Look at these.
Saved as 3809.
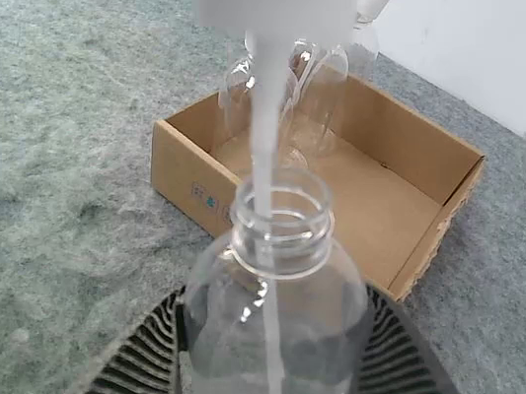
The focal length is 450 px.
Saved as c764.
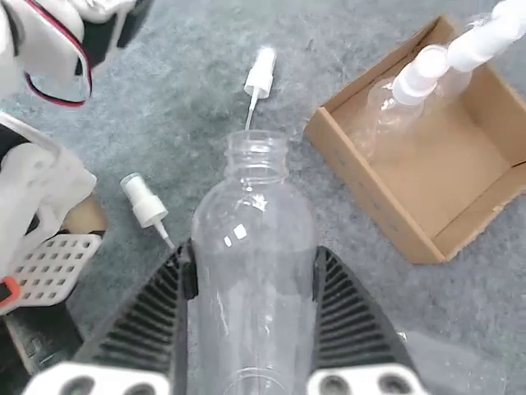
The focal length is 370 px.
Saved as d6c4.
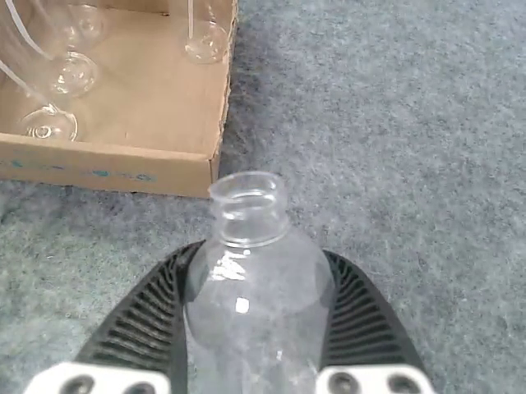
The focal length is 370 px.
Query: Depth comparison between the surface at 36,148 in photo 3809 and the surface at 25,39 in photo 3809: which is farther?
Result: surface at 25,39 in photo 3809
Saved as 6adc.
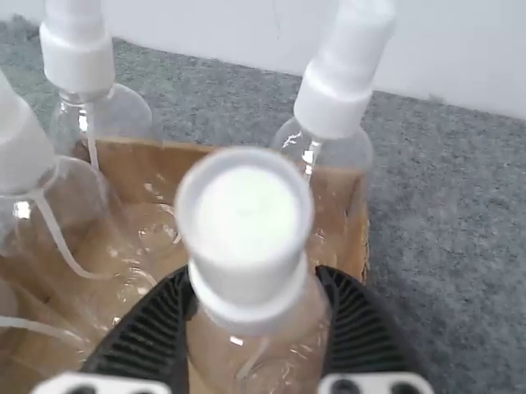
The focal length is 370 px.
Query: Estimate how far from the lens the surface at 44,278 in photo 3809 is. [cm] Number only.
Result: 25.3
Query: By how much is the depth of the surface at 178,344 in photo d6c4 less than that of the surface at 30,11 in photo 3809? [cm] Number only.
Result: 33.3
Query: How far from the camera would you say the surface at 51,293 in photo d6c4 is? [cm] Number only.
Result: 21.2
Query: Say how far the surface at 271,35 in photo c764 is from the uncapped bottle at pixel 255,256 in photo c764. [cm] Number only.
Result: 30.3
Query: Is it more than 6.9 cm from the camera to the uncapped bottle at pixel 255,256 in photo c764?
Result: yep
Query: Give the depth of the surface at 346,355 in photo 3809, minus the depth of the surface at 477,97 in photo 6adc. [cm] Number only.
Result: -22.9
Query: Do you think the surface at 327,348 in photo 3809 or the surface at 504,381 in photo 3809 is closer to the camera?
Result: surface at 327,348 in photo 3809
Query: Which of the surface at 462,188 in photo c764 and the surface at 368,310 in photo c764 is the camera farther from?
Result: surface at 462,188 in photo c764
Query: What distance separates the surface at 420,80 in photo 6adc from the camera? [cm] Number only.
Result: 34.0
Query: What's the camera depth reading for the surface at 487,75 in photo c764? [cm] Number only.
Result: 33.2
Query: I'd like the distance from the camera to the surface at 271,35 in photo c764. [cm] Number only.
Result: 36.7
